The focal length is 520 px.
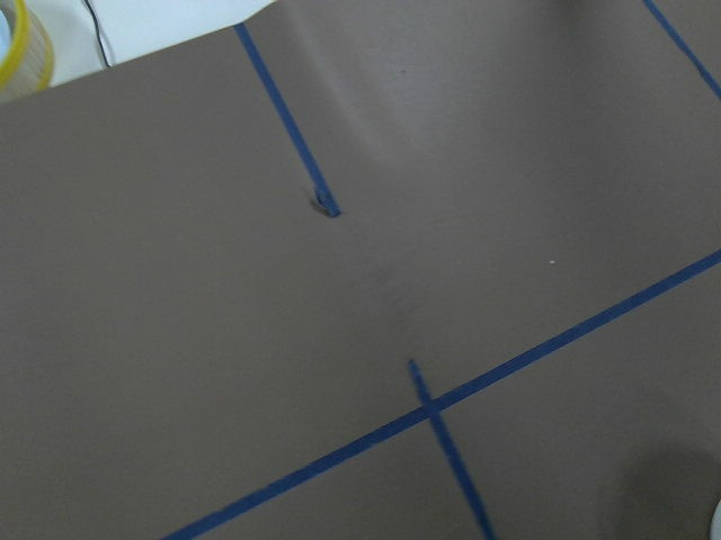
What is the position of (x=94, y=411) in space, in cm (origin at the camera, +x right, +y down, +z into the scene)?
(-19.9, 10.3, 38.9)

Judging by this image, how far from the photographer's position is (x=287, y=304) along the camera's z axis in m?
0.422

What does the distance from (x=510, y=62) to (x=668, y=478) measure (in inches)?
15.32

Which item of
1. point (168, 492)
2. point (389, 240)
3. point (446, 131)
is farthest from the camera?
point (446, 131)

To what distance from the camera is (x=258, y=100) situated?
47.7 cm

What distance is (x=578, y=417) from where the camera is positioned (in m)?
0.410

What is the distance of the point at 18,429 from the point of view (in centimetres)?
38.2

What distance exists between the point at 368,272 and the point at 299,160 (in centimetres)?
12.0

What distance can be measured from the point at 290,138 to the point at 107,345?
22.9cm

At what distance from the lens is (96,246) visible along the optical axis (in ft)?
1.402

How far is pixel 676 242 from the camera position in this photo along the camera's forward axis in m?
0.461

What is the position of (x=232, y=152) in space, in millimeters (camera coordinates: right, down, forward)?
(-113, -106, 460)

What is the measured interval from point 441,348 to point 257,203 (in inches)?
7.71

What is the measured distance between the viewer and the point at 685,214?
0.470m

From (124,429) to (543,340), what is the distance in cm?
33.2

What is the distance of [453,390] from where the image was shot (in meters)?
0.410

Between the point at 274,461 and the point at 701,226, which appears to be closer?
the point at 274,461

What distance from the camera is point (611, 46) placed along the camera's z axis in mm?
521

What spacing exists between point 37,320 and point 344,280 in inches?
9.48

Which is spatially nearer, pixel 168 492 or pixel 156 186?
pixel 168 492

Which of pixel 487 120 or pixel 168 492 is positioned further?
pixel 487 120

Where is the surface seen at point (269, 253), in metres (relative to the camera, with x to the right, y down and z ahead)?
(-0.076, -0.016, 0.434)

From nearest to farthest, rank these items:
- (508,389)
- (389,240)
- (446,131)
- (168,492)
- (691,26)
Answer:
(168,492), (508,389), (389,240), (446,131), (691,26)
